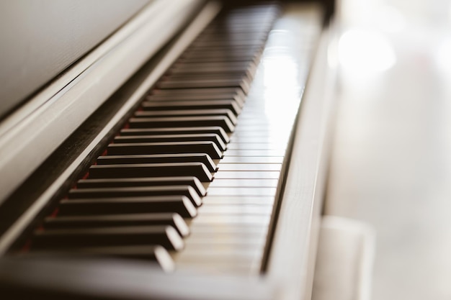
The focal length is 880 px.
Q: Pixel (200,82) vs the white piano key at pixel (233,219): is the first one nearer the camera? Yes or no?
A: No
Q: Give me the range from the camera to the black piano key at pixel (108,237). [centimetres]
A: 52.0 cm
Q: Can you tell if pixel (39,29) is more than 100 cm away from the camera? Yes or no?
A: No
